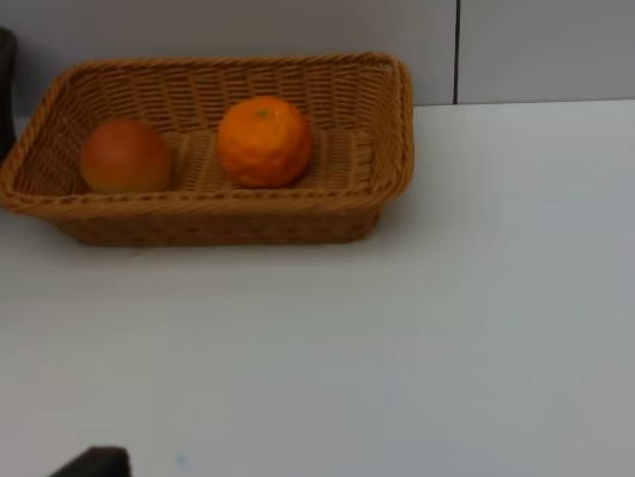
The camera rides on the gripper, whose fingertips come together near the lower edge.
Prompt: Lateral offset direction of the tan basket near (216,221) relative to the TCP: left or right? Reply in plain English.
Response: Relative to the gripper, the tan basket is on the left.

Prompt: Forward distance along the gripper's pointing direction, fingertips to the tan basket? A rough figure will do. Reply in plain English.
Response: The gripper's remaining advance to be level with the tan basket is 40cm.

